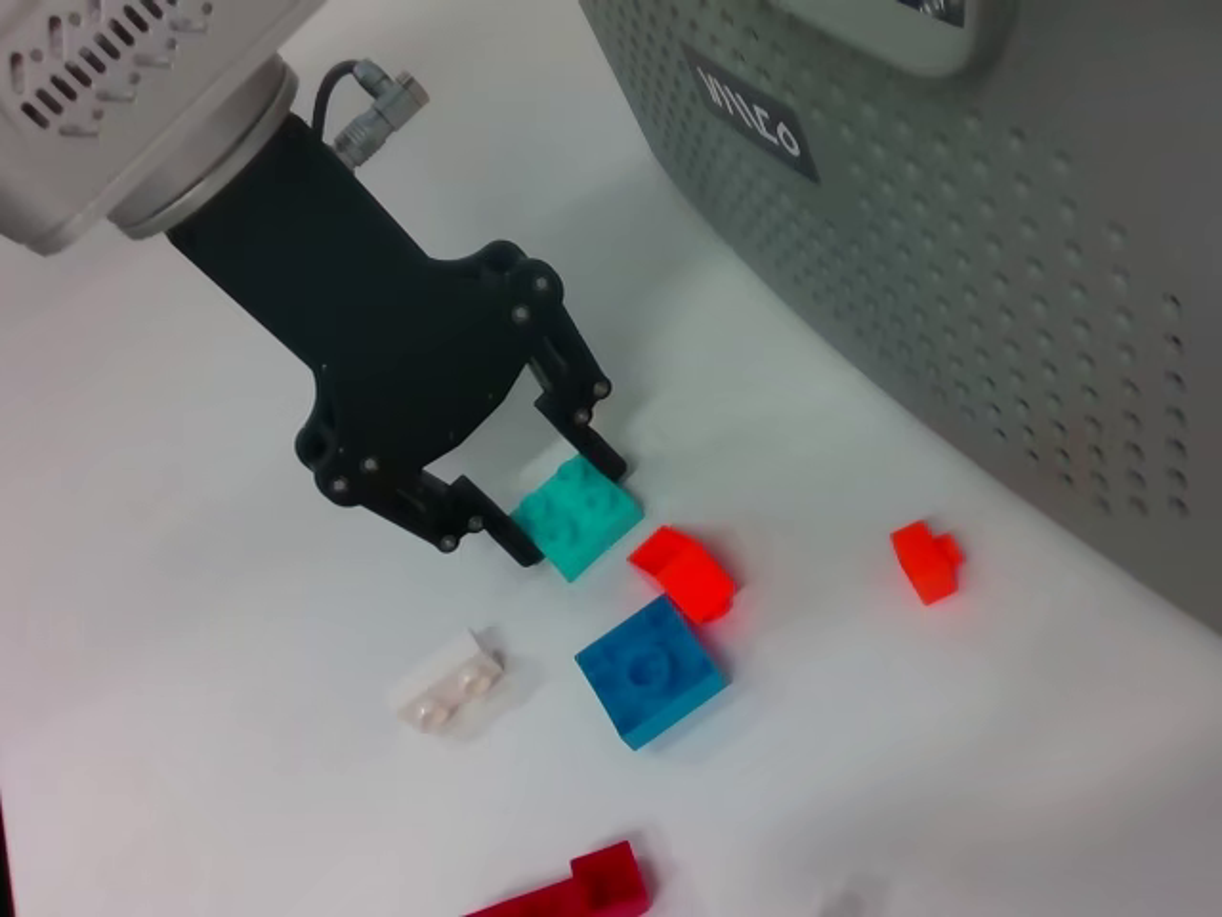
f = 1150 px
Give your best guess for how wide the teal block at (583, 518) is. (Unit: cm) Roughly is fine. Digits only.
3
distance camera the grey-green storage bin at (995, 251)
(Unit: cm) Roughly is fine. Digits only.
23
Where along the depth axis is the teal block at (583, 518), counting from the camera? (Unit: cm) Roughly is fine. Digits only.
36
